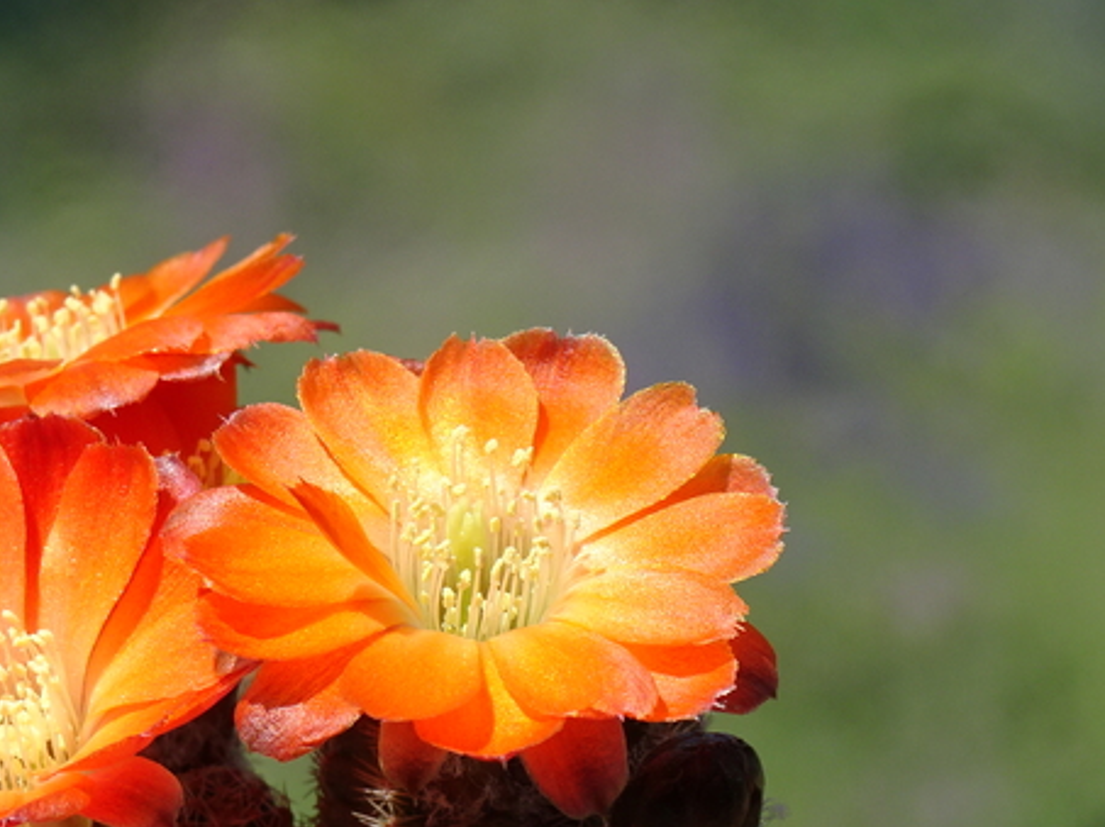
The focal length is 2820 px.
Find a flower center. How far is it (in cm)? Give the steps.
Position in the image: (479, 540)
Edges: (447, 435), (511, 630)
Size in pixels = sqrt((511 - 447)**2 + (630 - 435)**2) = 205 px
Real size ~ 1.3 cm
Distance = focal length * real size / size in pixels = 2820 * 1.3 / 205 = 17.9 cm
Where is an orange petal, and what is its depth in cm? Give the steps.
Position in the image: (93, 550)
Edges: (69, 691), (123, 447)
Size in pixels = sqrt((123 - 69)**2 + (691 - 447)**2) = 250 px
Real size ~ 1.5 cm
Distance = focal length * real size / size in pixels = 2820 * 1.5 / 250 = 16.9 cm
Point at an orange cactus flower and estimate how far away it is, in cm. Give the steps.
Position in the image: (484, 562)
Edges: (181, 542), (757, 572)
Size in pixels = sqrt((757 - 181)**2 + (572 - 542)**2) = 577 px
Real size ~ 3.4 cm
Distance = focal length * real size / size in pixels = 2820 * 3.4 / 577 = 16.6 cm
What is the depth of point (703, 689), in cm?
15.6
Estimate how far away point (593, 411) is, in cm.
17.5
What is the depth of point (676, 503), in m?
0.169
